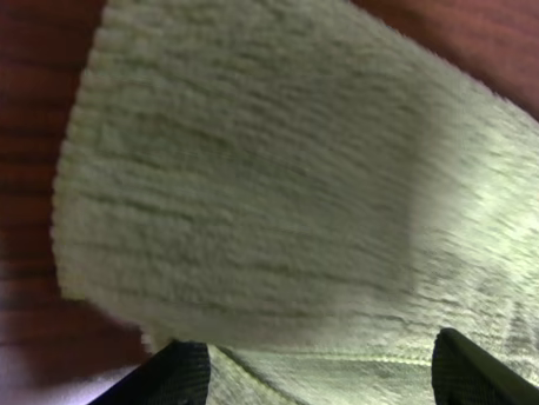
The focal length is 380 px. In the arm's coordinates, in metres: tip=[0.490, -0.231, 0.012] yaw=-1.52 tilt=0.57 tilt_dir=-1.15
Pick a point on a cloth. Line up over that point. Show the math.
Cloth: pixel (319, 205)
Where the gripper would land: (286, 324)
Error right in the picture ≈ 0.012 m
Error up in the picture ≈ 0.032 m
Picture right, in the arm's axes = (cos(yaw), sin(yaw)) = (cos(-1.52), sin(-1.52)) = (0.051, -0.999)
Picture up, in the arm's axes = (-sin(yaw), cos(yaw)) = (0.999, 0.051)
Move = error right × picture right + error up × picture up = 0.012 × (0.051, -0.999) + 0.032 × (0.999, 0.051) = (0.033, -0.010) m
New position = tip + move = (0.490, -0.231) + (0.033, -0.010) = (0.523, -0.241) m
Distance to move = √(0.033² + (-0.010)²) = 0.034 m
Lined up before moving (within 0.02 m)? 0.034 ≥ 0.02, so no
